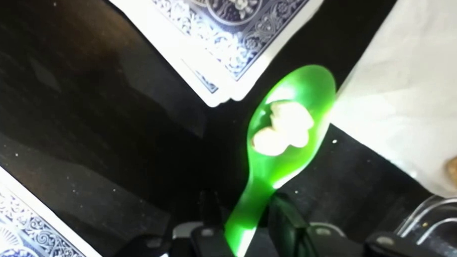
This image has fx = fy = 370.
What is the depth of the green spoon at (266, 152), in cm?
16.1
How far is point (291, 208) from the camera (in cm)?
15.1
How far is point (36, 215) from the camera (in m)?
0.169
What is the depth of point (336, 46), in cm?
16.8
